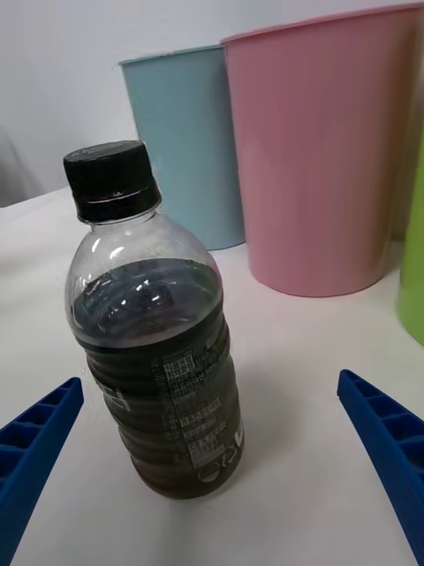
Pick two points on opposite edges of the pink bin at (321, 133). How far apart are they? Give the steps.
True span ≈ 22.1 cm
Opposite edges: (322, 19), (355, 291)
Span in the image = √((355 − 322)² + (291 − 19)²) = 274 px
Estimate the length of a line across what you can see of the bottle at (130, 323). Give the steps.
True span ≈ 6.2 cm
Opposite edges: (74, 332), (222, 309)
Span in the image = √((222 − 74)² + (332 − 309)²) = 150 px
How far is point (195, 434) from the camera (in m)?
0.165
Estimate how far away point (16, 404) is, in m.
0.274
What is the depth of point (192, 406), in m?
0.155
